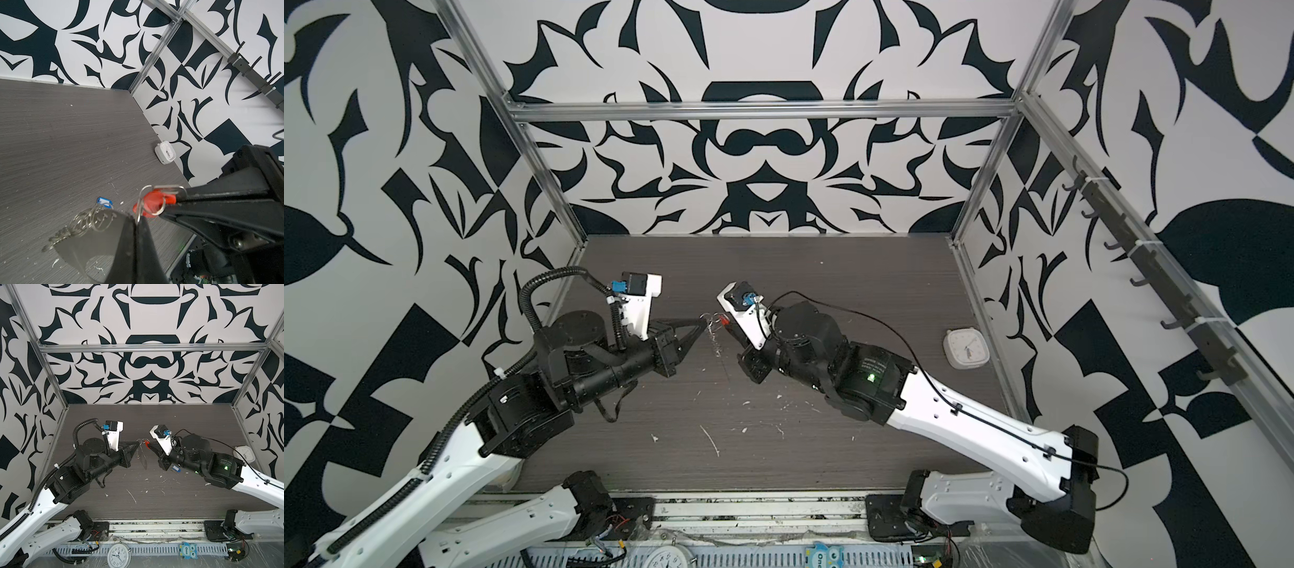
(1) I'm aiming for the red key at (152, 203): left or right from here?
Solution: Right.
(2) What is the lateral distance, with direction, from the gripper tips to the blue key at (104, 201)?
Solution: Left 8.2 cm.
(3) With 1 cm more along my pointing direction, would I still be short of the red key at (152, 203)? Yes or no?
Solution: Yes.
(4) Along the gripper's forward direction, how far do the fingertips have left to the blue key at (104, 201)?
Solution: 27.0 cm.
